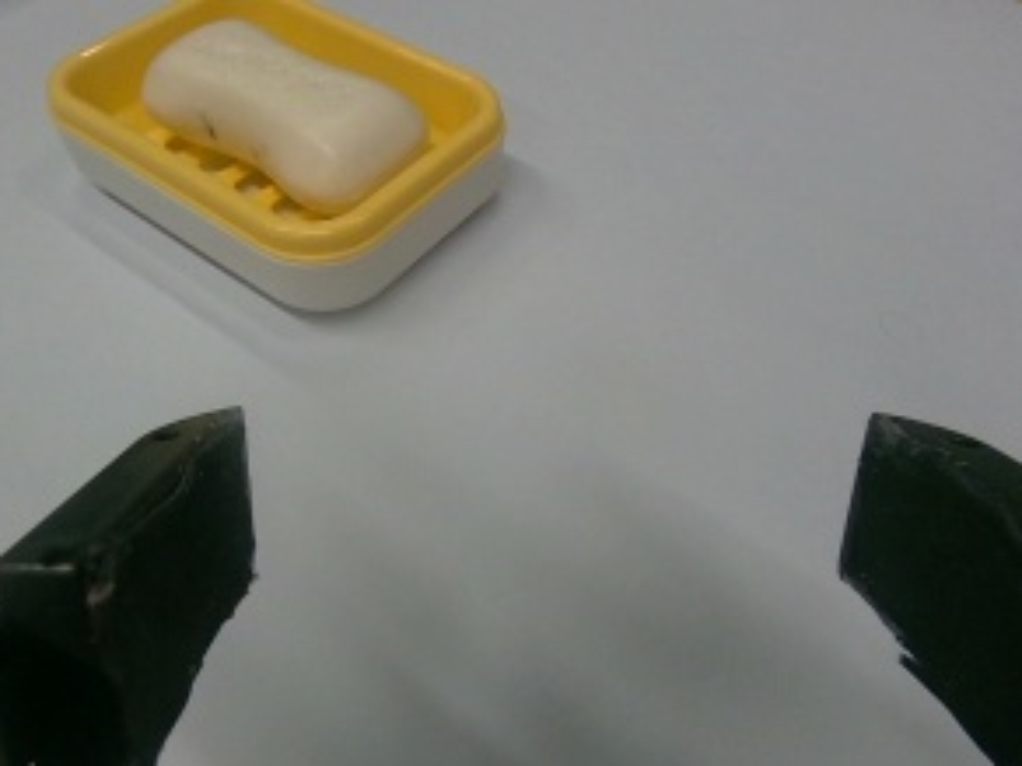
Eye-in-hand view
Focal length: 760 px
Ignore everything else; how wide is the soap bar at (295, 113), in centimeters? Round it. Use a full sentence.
The span of the soap bar at (295, 113) from edge to edge is 4 cm.
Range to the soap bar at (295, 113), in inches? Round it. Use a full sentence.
From the viewpoint of this photo, the soap bar at (295, 113) is 9 in away.
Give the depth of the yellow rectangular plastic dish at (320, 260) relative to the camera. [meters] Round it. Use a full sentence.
Relative to the camera, the yellow rectangular plastic dish at (320, 260) sits at a depth of 0.20 m.
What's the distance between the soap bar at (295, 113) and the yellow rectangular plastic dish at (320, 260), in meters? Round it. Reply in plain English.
Straight-line distance, the soap bar at (295, 113) to the yellow rectangular plastic dish at (320, 260): 0.05 m.
